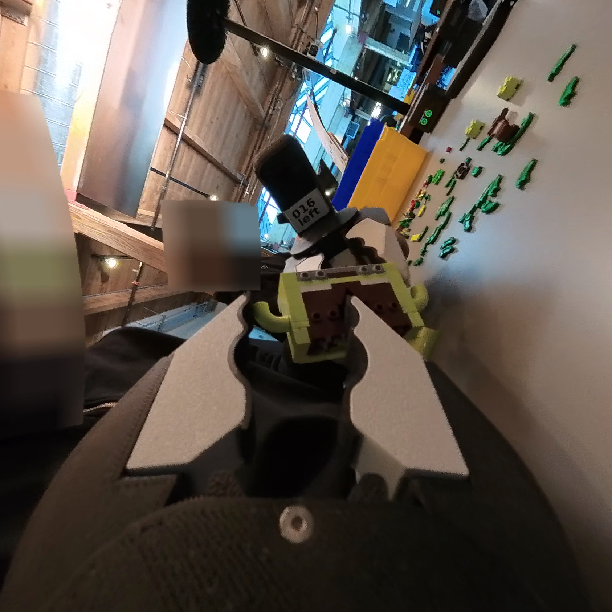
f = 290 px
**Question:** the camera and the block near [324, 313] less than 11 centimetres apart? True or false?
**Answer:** False.

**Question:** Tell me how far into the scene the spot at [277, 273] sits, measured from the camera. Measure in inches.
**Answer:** It's about 40.6 inches away.

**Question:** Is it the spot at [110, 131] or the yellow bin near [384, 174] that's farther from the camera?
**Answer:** It's the spot at [110, 131].

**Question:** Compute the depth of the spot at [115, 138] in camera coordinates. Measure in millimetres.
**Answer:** About 2377 millimetres from the camera.

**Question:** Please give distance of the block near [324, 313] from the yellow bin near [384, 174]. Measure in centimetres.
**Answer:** The distance is about 57.2 centimetres.

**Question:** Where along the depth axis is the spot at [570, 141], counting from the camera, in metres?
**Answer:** It's about 0.159 metres away.

